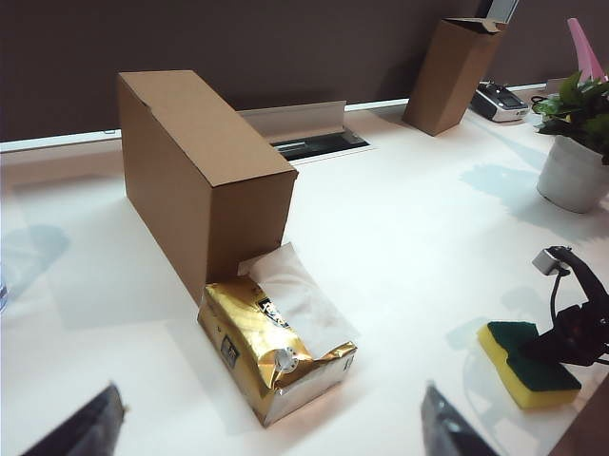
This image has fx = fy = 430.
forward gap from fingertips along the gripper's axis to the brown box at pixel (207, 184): 11 in
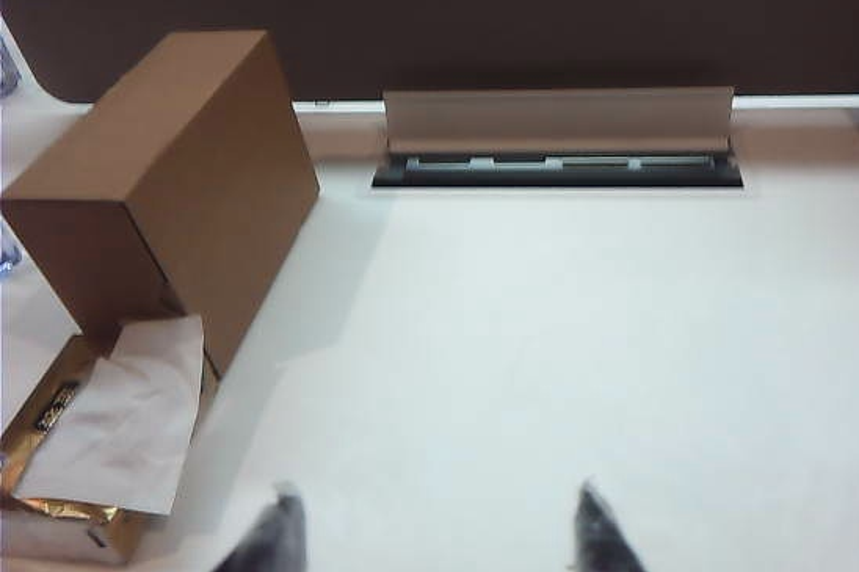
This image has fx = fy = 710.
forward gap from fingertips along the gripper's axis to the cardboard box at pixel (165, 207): 13 in
